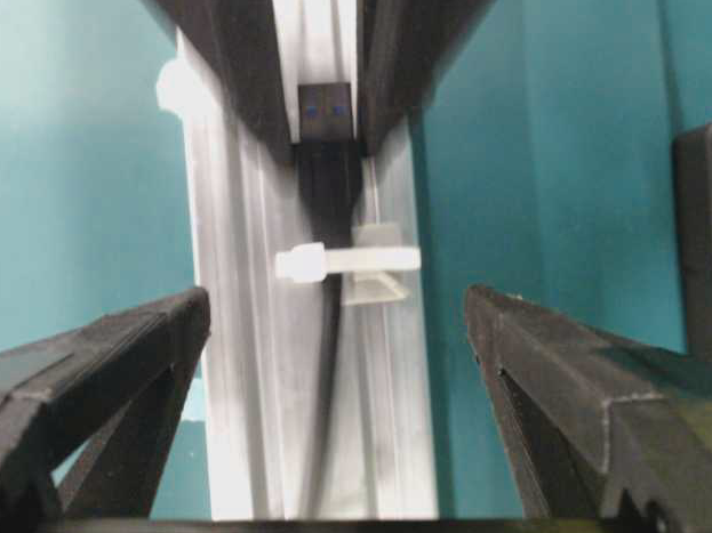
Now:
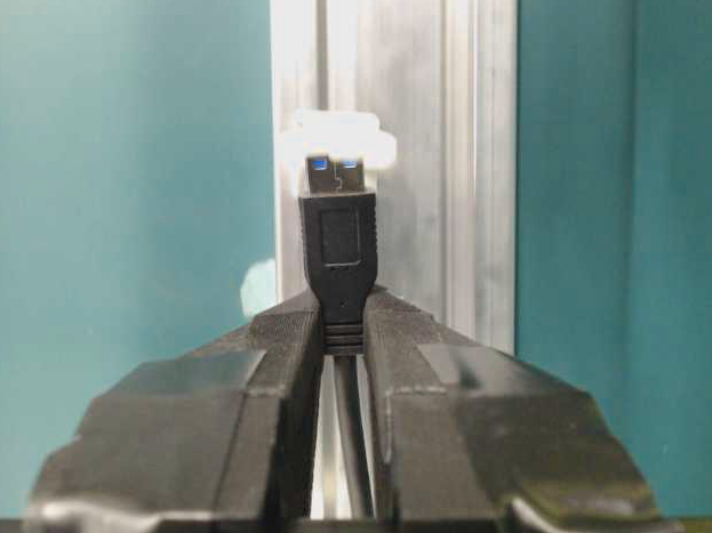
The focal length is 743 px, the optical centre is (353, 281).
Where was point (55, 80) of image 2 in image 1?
out of view
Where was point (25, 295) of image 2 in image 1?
out of view
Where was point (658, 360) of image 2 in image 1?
[560, 139]
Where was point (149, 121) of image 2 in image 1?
out of view
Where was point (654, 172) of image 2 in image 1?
out of view
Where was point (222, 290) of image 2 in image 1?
[139, 87]
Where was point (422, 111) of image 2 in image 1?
out of view
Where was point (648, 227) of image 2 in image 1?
[537, 15]
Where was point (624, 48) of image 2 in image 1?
out of view
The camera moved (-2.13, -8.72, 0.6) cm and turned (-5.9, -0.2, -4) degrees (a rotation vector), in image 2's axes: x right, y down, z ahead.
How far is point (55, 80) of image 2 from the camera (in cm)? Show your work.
In image 1: out of view, so can't triangulate
Depth ≈ 20.0 cm
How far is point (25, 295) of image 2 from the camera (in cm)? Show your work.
In image 1: out of view, so can't triangulate
Depth ≈ 20.4 cm
